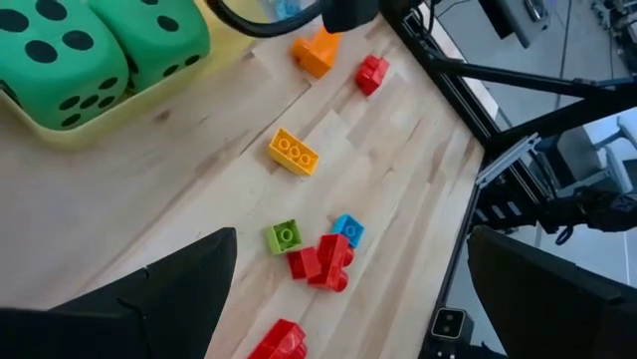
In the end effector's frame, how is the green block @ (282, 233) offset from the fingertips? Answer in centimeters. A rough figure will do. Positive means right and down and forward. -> [-5, 12, 22]
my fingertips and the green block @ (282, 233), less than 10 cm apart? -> no
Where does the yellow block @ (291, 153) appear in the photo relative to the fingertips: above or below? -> above
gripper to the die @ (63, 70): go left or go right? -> left
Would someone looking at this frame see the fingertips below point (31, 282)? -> no
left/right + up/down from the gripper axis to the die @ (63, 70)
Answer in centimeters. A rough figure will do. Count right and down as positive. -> [-19, -5]
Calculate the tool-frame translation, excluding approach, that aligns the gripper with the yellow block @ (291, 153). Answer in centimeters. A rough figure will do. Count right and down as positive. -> [-5, 4]
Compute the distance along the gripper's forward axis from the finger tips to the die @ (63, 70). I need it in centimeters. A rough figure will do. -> 14
